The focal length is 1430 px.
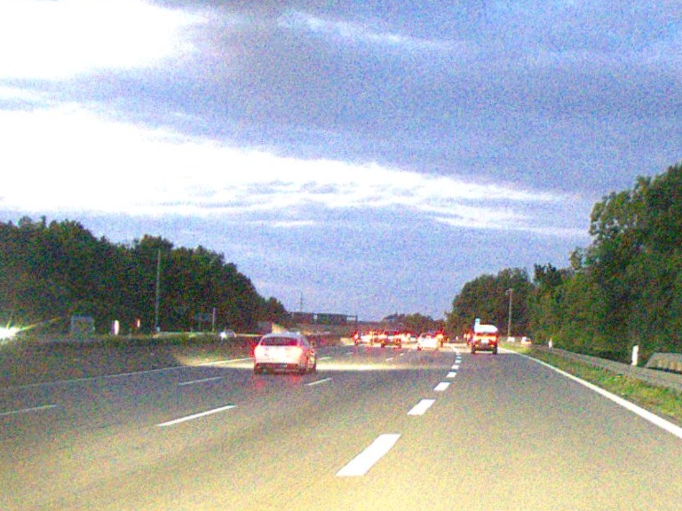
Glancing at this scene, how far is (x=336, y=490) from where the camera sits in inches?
562

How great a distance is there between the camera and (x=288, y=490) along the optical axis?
1437 cm

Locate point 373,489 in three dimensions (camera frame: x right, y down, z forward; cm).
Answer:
(32, 224, 1444)

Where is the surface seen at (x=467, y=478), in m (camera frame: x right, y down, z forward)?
(1.34, 2.29, 15.29)

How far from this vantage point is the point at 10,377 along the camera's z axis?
40.6 metres

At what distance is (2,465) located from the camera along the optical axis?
17288 mm

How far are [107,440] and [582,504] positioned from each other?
9655mm

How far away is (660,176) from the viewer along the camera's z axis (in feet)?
200

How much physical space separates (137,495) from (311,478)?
6.86ft

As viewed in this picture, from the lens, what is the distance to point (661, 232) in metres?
56.1

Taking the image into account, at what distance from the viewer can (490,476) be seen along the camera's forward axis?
15.4 m

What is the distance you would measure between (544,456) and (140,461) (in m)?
4.96

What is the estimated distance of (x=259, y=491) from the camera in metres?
14.2

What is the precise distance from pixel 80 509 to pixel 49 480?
8.32ft

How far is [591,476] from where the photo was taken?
15.4 metres

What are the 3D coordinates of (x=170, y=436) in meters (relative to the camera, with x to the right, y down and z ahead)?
(-2.48, 2.57, 21.71)
